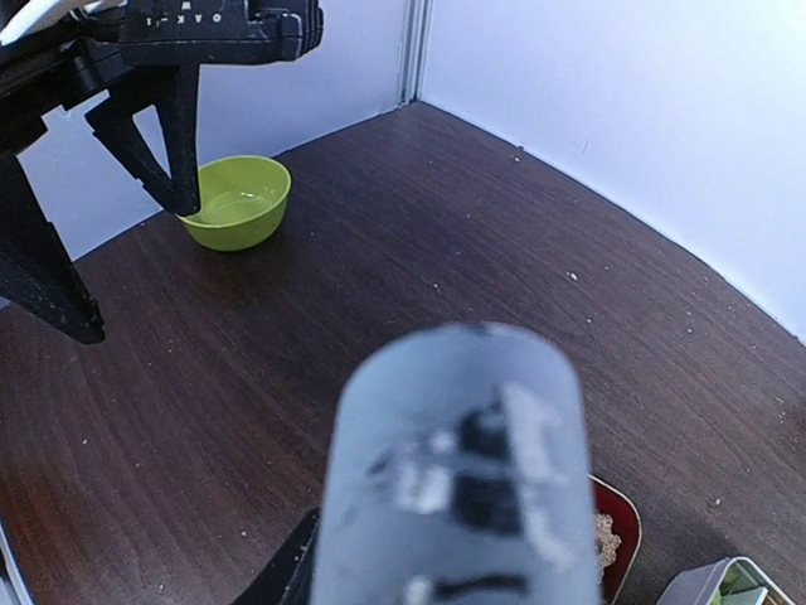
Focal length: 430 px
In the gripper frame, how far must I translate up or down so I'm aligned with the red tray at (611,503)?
Down 13.5cm
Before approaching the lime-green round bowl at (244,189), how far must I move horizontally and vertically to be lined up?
Left 17.1cm, up 2.7cm
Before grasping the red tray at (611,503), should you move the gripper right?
Yes
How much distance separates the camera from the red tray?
~24.2cm
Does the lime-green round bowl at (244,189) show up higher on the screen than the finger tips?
Yes
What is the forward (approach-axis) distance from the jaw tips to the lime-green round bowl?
~35.4cm
